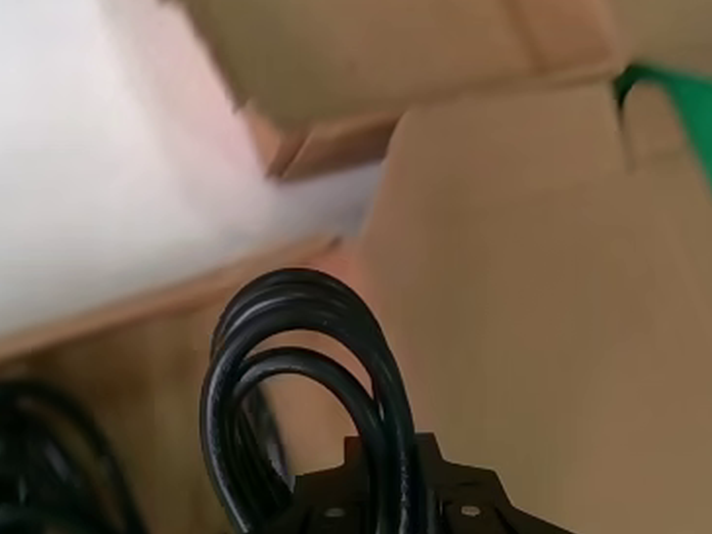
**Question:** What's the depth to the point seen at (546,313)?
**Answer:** Maybe 334 mm.

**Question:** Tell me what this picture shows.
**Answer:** A coil of black cable is at a dark gripper above open brown cardboard boxes, with another dark coil at the lower left and a bit of green at the upper right.

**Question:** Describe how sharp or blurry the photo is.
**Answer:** The photo is soft and low in detail, with the background noticeably blurry.

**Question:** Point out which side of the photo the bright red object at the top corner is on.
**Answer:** The object in the top right corner is green, not red.

